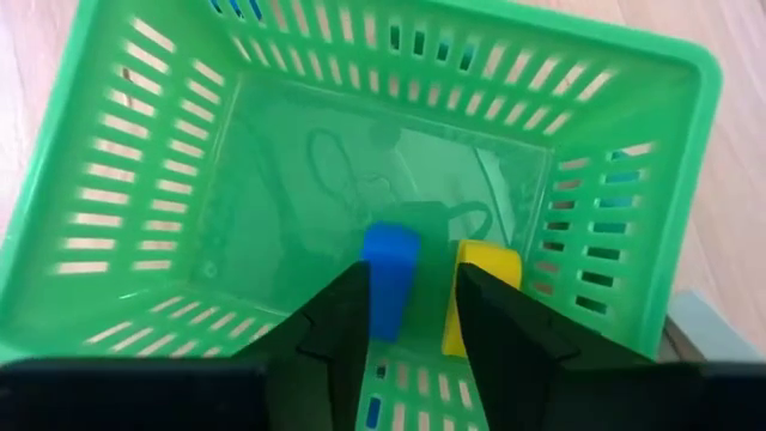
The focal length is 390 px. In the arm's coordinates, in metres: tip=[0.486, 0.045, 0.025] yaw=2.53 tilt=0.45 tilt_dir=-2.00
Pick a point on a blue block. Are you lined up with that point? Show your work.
Blue block: at (389, 278)
Where the gripper would land: (419, 280)
Gap right in the picture ~ -0.009 m
Gap up in the picture ~ 0.000 m
Picture right, in the arm's axes = (cos(yaw), sin(yaw)) = (cos(2.53), sin(2.53)) = (-0.819, 0.574)
Picture up, in the arm's axes = (-sin(yaw), cos(yaw)) = (-0.574, -0.819)
Move = gap right * picture right + gap up * picture up = -0.009 * (-0.819, 0.574) + 0.000 * (-0.574, -0.819) = (0.007, -0.005) m
Target = tip + move = (0.486, 0.045) + (0.007, -0.005) = (0.493, 0.040) m
Distance to move = sqrt(0.007**2 + (-0.005)**2) = 0.009 m
Lined up (within 0.02 m)? 0.009 < 0.02, so yes
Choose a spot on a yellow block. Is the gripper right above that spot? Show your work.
Yellow block: at (490, 259)
Where the gripper would land: (419, 280)
Gap right in the picture ~ 0.022 m
Gap up in the picture ~ 0.006 m
Picture right, in the arm's axes = (cos(yaw), sin(yaw)) = (cos(2.53), sin(2.53)) = (-0.819, 0.574)
Picture up, in the arm's axes = (-sin(yaw), cos(yaw)) = (-0.574, -0.819)
Move = gap right * picture right + gap up * picture up = 0.022 * (-0.819, 0.574) + 0.006 * (-0.574, -0.819) = (-0.021, 0.008) m
Target = tip + move = (0.486, 0.045) + (-0.021, 0.008) = (0.465, 0.053) m
Distance to move = sqrt((-0.021)**2 + 0.008**2) = 0.022 m
Lined up (within 0.02 m)? 0.022 >= 0.02, so no
